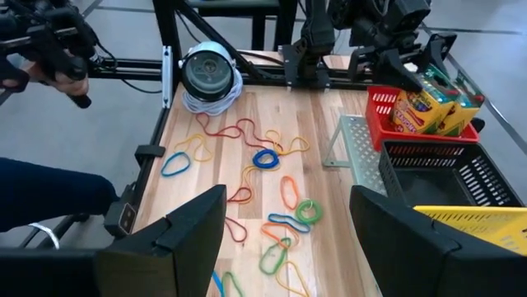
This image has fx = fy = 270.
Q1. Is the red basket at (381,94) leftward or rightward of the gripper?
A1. right

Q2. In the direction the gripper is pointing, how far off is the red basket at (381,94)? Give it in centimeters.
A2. 38.3

